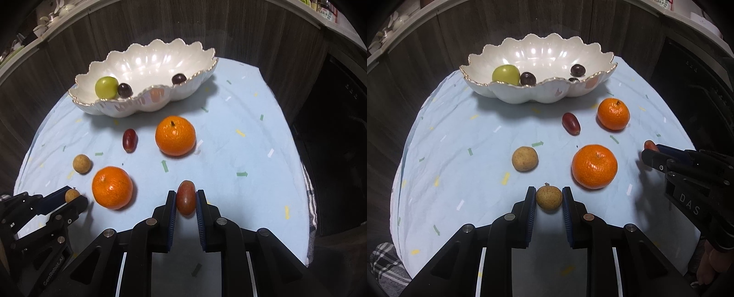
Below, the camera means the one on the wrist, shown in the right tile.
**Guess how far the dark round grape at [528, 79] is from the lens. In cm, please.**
Around 21.1 centimeters.

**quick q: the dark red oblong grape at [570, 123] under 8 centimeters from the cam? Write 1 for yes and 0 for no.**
0

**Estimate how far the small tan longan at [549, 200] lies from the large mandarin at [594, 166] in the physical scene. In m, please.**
Estimated: 0.049 meters.

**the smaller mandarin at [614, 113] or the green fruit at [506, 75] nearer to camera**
The smaller mandarin is closer.

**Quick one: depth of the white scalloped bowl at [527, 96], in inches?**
It's about 6.3 inches away.

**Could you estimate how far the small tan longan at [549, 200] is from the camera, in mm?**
Its depth is about 105 millimeters.

